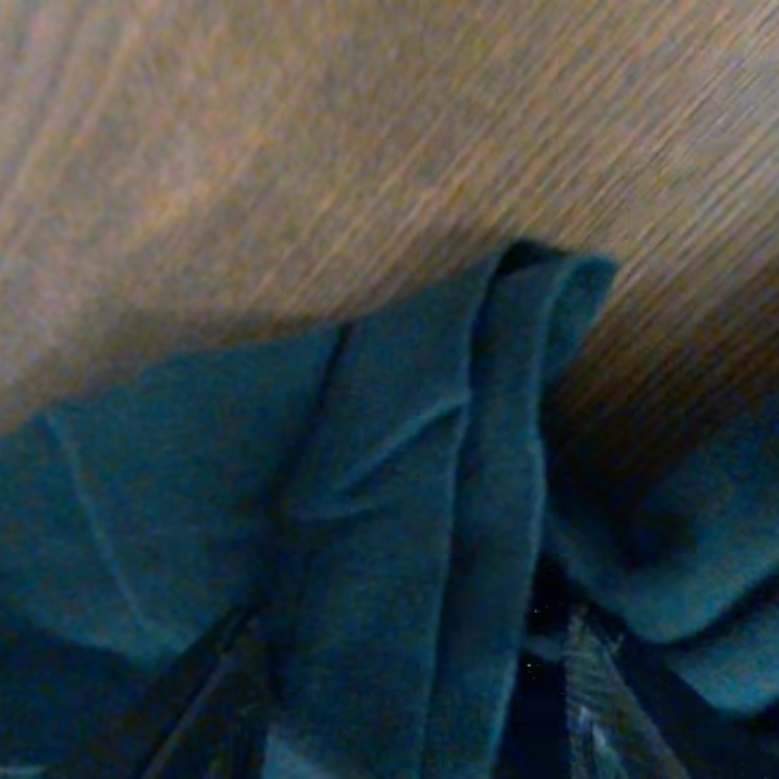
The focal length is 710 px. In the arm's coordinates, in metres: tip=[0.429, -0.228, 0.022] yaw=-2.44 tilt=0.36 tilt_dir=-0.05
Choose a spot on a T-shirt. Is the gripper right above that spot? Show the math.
T-shirt: at (420, 498)
Spot straight below the gripper: (414, 639)
Offset right in the picture ~ -0.002 m
Offset up in the picture ~ 0.018 m
Picture right, in the arm's axes = (cos(yaw), sin(yaw)) = (cos(-2.44), sin(-2.44)) = (-0.764, -0.645)
Picture up, in the arm's axes = (-sin(yaw), cos(yaw)) = (0.645, -0.764)
Move = offset right * picture right + offset up * picture up = -0.002 * (-0.764, -0.645) + 0.018 * (0.645, -0.764) = (0.013, -0.012) m
Target = tip + move = (0.429, -0.228) + (0.013, -0.012) = (0.442, -0.240) m
Distance to move = sqrt(0.013**2 + (-0.012)**2) = 0.018 m
Lined up (within 0.02 m)? 0.018 < 0.02, so yes
